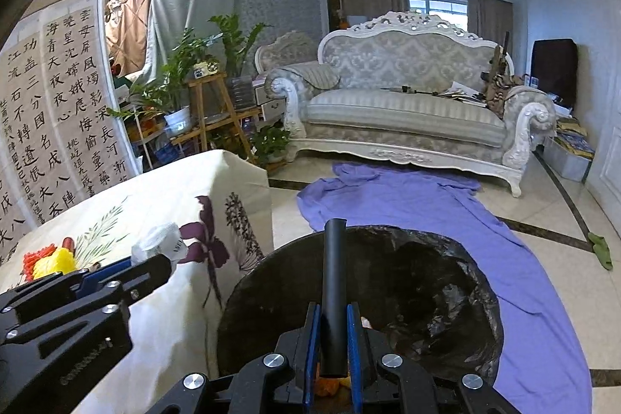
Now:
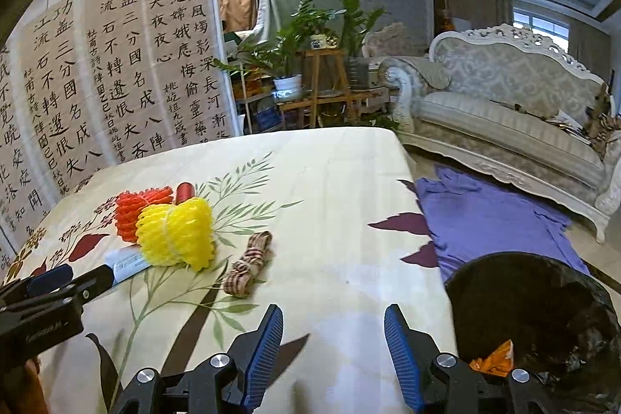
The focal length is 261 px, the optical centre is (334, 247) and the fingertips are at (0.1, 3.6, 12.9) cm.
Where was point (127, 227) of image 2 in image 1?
[31, 278]
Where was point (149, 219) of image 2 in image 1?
[38, 269]
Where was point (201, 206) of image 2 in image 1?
[62, 252]
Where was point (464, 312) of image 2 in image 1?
[292, 299]
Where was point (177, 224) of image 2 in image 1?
[50, 269]
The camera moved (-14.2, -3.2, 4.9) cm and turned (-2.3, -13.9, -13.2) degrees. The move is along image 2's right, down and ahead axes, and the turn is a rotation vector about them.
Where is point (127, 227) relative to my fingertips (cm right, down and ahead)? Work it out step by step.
Match in image 1: (31, 278)
Lens distortion: too large to triangulate
Depth ≈ 18.1 cm
Right of the camera ≈ -18.8 cm
Down from the camera ≈ -1.8 cm
Offset = (right, down, depth) - fingertips = (-18.8, -1.8, 18.1) - (0.1, 3.6, 12.9) = (-18.9, -5.4, 5.2) cm
Would closing now pinch that exact spot? no
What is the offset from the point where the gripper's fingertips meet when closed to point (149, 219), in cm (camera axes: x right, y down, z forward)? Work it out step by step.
Match in image 1: (38, 269)
Lens distortion: too large to triangulate
Depth ≈ 16.7 cm
Right of the camera ≈ -14.6 cm
Down from the camera ≈ -2.2 cm
Offset = (right, down, depth) - fingertips = (-14.6, -2.2, 16.7) - (0.1, 3.6, 12.9) = (-14.7, -5.8, 3.8) cm
Would closing now pinch that exact spot? no
